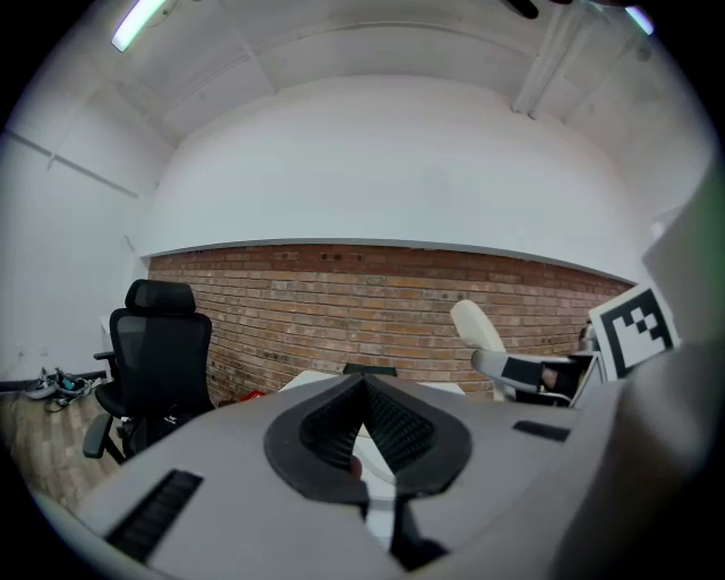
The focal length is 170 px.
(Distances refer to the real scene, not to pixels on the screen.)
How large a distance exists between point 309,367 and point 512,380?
94.2cm

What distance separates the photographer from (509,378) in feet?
0.38

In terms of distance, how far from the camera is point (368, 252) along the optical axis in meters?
0.90

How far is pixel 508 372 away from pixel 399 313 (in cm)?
73.3

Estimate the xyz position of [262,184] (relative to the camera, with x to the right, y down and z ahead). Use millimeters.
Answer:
(-627, -662, 877)

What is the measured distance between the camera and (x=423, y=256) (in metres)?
0.86

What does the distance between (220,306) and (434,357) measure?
141.2 cm

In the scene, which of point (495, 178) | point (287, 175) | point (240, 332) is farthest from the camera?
point (240, 332)

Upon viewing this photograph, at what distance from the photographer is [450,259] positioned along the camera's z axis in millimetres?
843

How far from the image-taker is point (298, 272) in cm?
94.3

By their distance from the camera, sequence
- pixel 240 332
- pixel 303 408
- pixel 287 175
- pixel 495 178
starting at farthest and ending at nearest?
1. pixel 240 332
2. pixel 287 175
3. pixel 495 178
4. pixel 303 408

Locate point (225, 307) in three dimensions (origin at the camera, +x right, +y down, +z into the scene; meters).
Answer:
(-0.949, 0.122, 0.999)

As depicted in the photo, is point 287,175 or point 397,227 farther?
point 287,175

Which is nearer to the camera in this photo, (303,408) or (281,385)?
(303,408)

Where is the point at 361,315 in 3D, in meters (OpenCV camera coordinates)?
(-0.005, 0.131, 0.872)

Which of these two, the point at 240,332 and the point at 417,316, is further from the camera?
the point at 240,332

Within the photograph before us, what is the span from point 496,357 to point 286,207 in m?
1.02

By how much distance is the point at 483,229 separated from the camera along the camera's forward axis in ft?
2.24

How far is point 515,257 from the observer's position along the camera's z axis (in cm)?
75.3

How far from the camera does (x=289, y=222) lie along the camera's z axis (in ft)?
2.69

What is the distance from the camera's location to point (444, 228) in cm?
70.9

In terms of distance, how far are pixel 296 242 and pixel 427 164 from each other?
2.654 feet

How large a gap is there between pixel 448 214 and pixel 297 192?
30.89 inches
